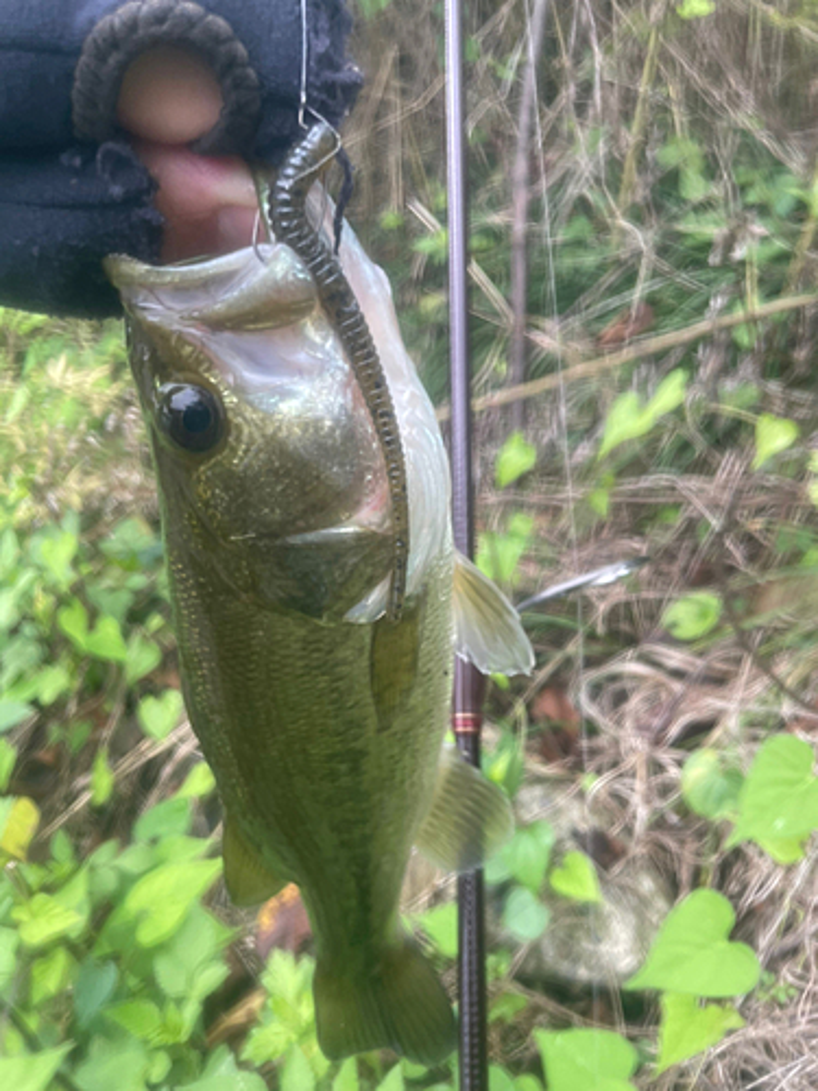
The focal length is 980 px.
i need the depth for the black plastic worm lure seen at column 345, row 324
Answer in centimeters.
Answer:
24.9 cm
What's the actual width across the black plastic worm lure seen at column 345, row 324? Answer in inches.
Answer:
0.3 in
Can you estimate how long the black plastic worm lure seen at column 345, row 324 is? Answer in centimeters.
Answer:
11.6 cm
